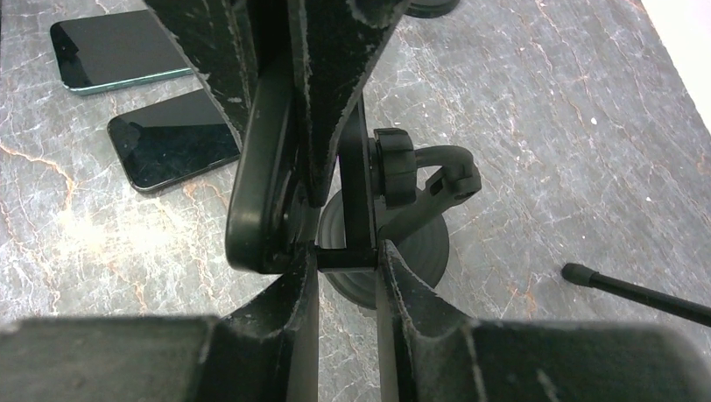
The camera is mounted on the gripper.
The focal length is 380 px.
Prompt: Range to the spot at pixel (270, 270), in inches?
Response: Roughly 3.1 inches.

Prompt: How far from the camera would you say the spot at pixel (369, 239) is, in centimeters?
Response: About 13.4 centimeters.

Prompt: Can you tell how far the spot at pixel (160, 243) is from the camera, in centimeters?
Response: About 29.0 centimeters.

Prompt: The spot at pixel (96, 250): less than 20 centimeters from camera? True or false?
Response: False

